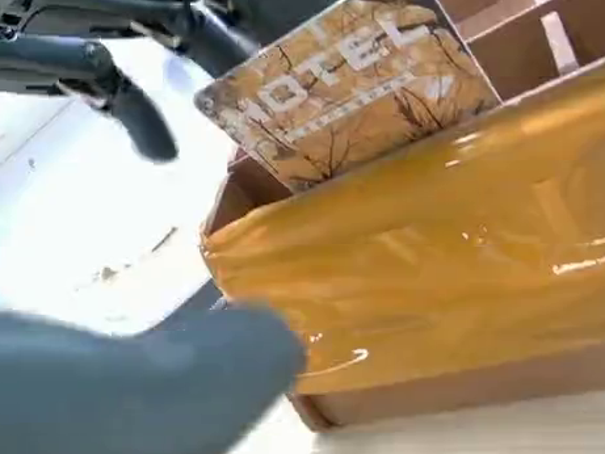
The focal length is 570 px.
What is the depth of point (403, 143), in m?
0.130
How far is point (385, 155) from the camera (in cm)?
13.3
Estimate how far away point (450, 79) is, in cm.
11.4
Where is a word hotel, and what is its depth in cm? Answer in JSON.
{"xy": [349, 78], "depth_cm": 11.7}
